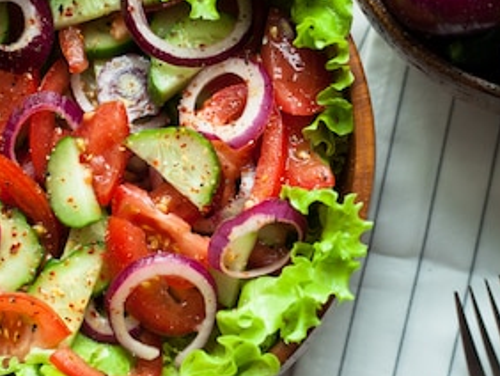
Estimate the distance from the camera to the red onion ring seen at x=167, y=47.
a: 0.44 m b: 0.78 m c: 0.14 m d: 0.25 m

b

